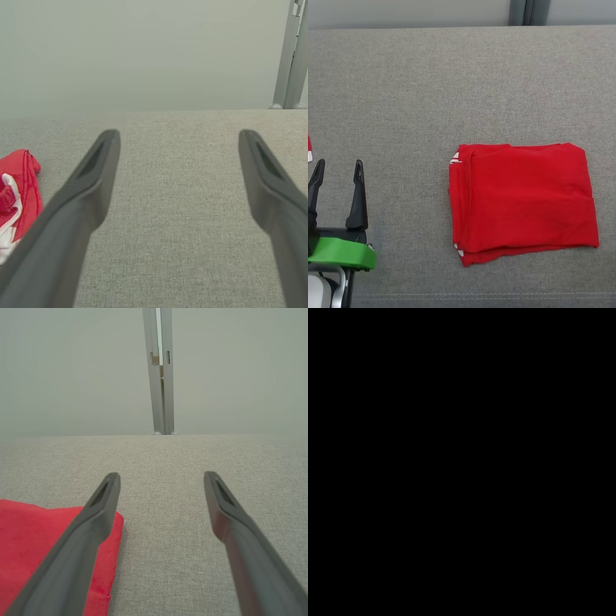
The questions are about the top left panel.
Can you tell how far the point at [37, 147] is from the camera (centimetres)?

39.1 cm.

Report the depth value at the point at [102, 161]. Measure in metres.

0.088 m.

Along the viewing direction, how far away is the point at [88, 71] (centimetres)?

72.7 cm.

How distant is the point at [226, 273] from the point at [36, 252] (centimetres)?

19.7 cm.

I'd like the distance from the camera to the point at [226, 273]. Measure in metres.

0.232 m.

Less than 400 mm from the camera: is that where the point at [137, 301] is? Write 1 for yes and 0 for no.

1

